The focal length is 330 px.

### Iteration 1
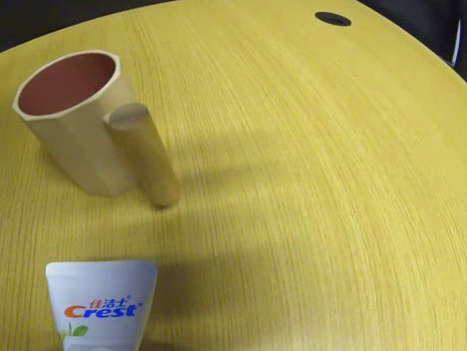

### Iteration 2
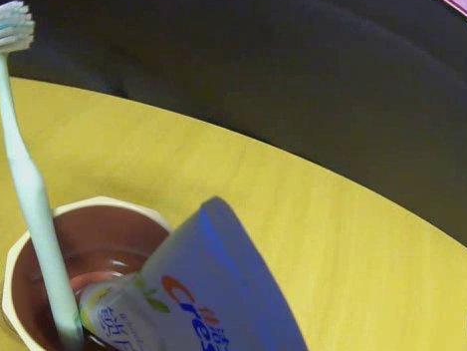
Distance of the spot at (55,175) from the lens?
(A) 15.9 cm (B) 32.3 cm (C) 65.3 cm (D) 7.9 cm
(B) 32.3 cm
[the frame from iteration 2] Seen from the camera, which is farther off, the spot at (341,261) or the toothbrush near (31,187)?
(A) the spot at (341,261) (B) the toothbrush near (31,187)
(A) the spot at (341,261)
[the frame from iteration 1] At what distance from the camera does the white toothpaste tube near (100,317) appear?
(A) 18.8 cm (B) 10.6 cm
(B) 10.6 cm
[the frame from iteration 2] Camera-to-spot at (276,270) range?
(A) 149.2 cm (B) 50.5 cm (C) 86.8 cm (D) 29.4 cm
(D) 29.4 cm
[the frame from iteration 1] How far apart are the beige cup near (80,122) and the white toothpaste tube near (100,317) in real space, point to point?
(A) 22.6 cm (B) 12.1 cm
(B) 12.1 cm
